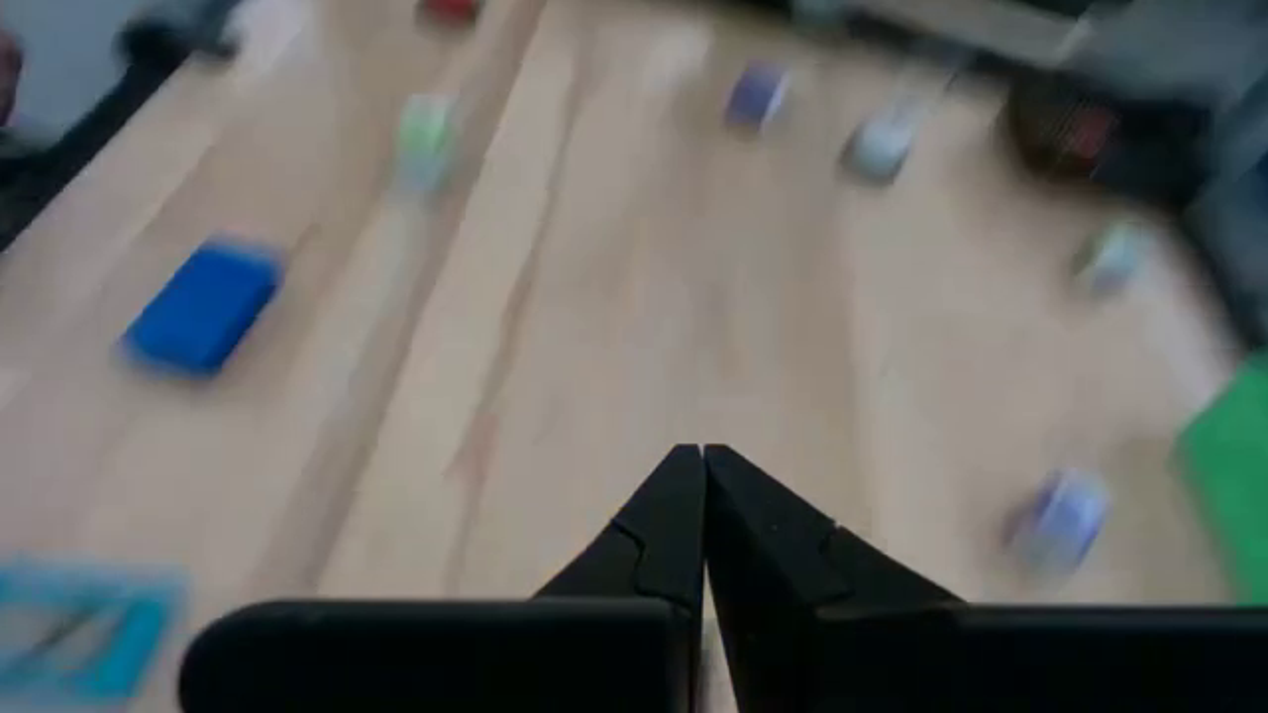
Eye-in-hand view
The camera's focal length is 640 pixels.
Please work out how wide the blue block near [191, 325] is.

4.0 centimeters

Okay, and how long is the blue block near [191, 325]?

6.6 centimeters

